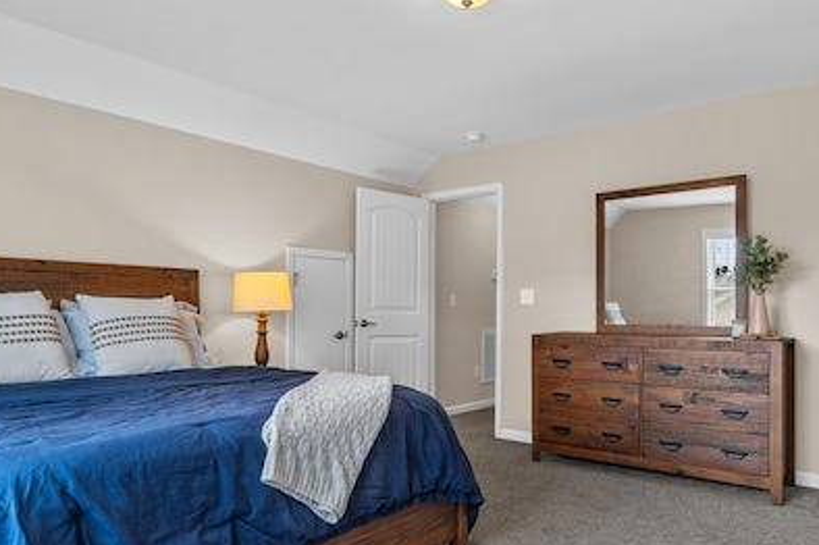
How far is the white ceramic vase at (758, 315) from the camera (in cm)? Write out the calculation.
Edges: (758, 292), (758, 338)
Actual size ≈ 26.0 cm
Size in pixels = 338 - 292 = 46 px
Focal length ≈ 610 px
Distance from the camera = focal length × actual size / size in pixels = 610 × 26.0 / 46 = 344.8 cm
